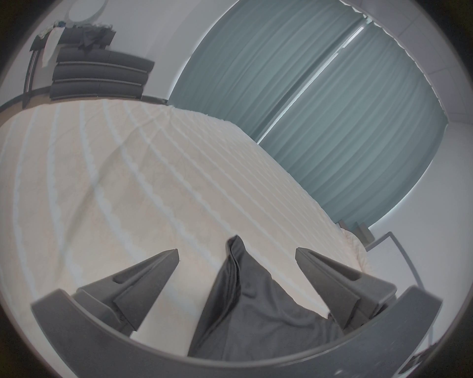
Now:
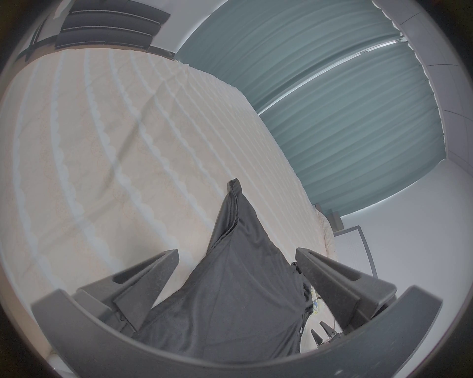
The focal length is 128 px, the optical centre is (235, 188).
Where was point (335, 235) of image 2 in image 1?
[367, 250]
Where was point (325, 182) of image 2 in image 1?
[344, 196]
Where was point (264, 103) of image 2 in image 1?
[262, 130]
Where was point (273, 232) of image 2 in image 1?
[299, 289]
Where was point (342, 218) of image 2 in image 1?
[370, 228]
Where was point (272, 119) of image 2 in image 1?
[273, 144]
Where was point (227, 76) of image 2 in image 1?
[220, 111]
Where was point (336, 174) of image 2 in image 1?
[353, 183]
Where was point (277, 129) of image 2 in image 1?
[280, 152]
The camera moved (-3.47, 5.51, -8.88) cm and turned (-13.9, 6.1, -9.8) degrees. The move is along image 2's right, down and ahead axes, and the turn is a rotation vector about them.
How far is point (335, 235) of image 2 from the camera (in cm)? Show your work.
Match in image 1: (367, 250)
Lens distortion: too large to triangulate
Depth by eye ≈ 131.5 cm
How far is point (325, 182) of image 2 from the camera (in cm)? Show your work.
Match in image 1: (344, 196)
Lens distortion: too large to triangulate
Depth by eye ≈ 141.2 cm
